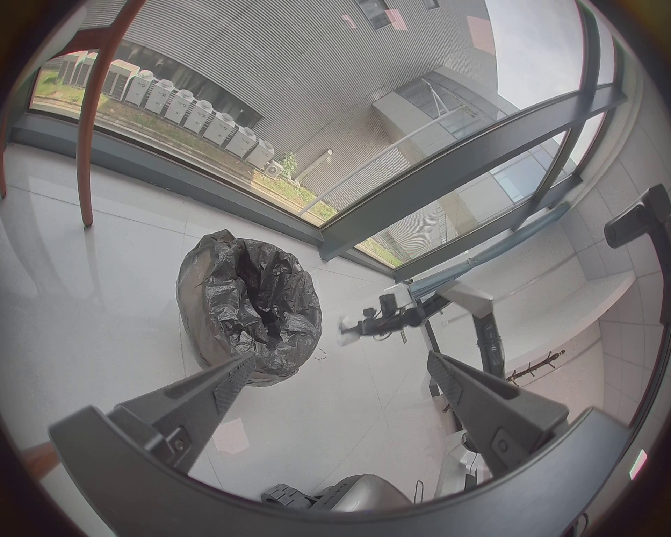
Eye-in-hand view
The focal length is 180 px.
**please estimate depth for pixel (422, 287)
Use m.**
About 2.612m.

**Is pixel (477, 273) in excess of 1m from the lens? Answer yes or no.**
yes

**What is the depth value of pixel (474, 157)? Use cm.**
59.1cm, roughly.

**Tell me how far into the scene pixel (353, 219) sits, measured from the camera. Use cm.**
The camera is 89.4cm from pixel (353, 219).

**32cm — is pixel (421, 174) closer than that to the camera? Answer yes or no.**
no

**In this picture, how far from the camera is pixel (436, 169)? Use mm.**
It's about 687mm away.

